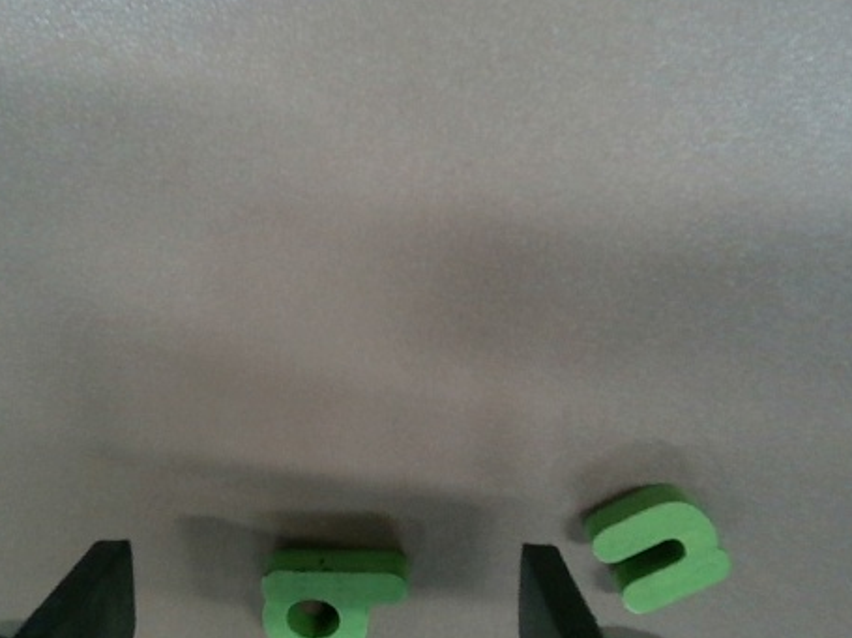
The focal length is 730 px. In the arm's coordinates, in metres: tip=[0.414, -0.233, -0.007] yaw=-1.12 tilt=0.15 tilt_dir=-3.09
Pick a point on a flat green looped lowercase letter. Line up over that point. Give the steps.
Flat green looped lowercase letter: at (326, 597)
Spot straight below the gripper: (325, 590)
Gap right in the image ≈ 0.000 m
Gap up in the image ≈ 0.001 m
Image right, in the arm's axes = (cos(yaw), sin(yaw)) = (cos(-1.12), sin(-1.12)) = (0.436, -0.900)
Image up, in the arm's axes = (-sin(yaw), cos(yaw)) = (0.900, 0.436)
Move = gap right × image right + gap up × image up = 0.000 × (0.436, -0.900) + 0.001 × (0.900, 0.436) = (0.001, 0.000) m
Target = tip + move = (0.414, -0.233) + (0.001, 0.000) = (0.415, -0.233) m
Distance to move = √(0.001² + 0.000²) = 0.001 m
Lined up already (within 0.02 m)? 0.001 < 0.02, so yes
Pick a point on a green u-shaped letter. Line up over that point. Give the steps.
Green u-shaped letter: at (658, 547)
Spot straight below the gripper: (325, 590)
Gap right in the image ≈ 0.074 m
Gap up in the image ≈ 0.011 m
Image right, in the arm's axes = (cos(yaw), sin(yaw)) = (cos(-1.12), sin(-1.12)) = (0.436, -0.900)
Image up, in the arm's axes = (-sin(yaw), cos(yaw)) = (0.900, 0.436)
Move = gap right × image right + gap up × image up = 0.074 × (0.436, -0.900) + 0.011 × (0.900, 0.436) = (0.042, -0.062) m
Target = tip + move = (0.414, -0.233) + (0.042, -0.062) = (0.456, -0.295) m
Distance to move = √(0.042² + (-0.062)²) = 0.075 m
Lined up already (within 0.02 m)? 0.075 ≥ 0.02, so no
